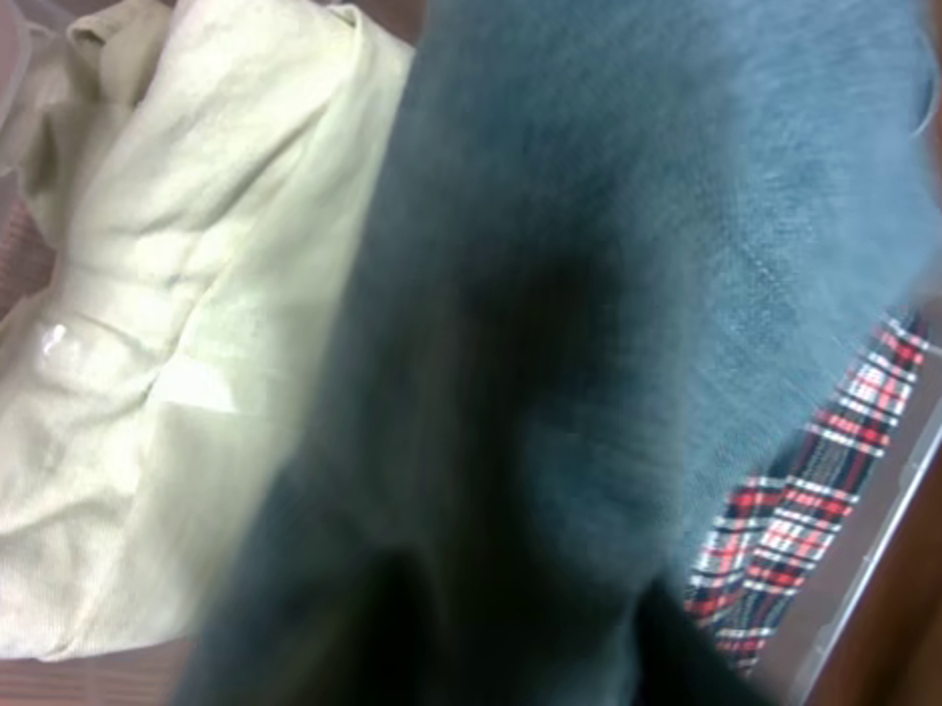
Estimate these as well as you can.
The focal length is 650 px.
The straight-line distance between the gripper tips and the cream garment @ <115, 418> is 0.129 metres.
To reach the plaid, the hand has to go right.
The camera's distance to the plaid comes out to 0.271 metres.
